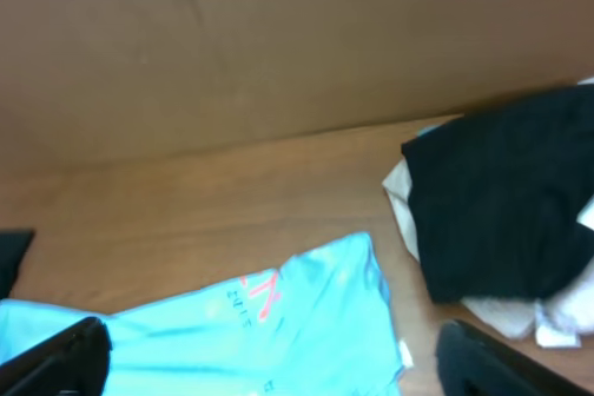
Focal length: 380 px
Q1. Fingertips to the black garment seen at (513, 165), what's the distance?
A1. I'd put it at 382 mm.

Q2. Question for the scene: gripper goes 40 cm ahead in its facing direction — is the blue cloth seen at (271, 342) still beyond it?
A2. no

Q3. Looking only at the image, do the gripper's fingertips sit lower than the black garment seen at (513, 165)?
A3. Yes.

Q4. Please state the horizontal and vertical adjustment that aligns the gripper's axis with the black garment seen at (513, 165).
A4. The gripper should go 241 mm right and 57 mm down.

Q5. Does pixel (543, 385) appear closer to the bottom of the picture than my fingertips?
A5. Yes.

